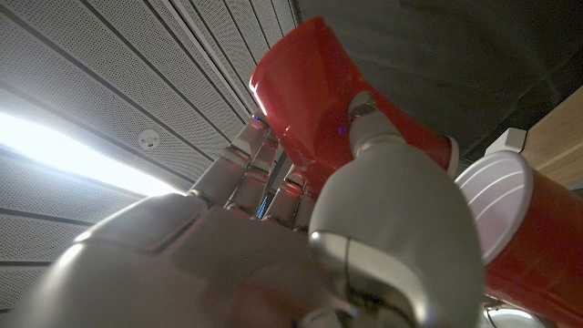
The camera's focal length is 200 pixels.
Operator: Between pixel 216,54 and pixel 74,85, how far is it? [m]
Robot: approx 0.39 meters
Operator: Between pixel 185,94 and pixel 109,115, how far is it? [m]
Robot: approx 0.22 meters
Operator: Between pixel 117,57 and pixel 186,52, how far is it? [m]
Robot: approx 0.18 meters
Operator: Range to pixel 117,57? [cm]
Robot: Close to 55 centimeters.
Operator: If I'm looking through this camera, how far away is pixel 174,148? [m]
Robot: It's roughly 0.78 meters from the lens.
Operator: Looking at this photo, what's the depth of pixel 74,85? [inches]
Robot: It's roughly 20 inches from the lens.
